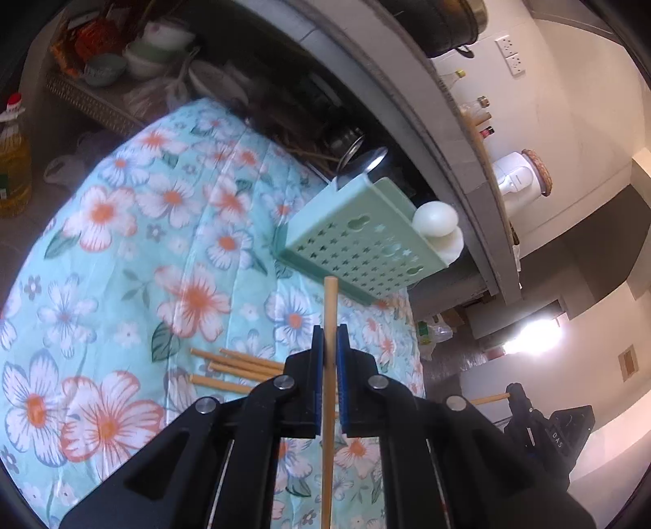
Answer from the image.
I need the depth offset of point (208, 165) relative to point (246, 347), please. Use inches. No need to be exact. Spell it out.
two inches

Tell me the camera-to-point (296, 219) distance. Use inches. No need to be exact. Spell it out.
eleven inches

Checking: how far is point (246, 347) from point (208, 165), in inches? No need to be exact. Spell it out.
eight inches

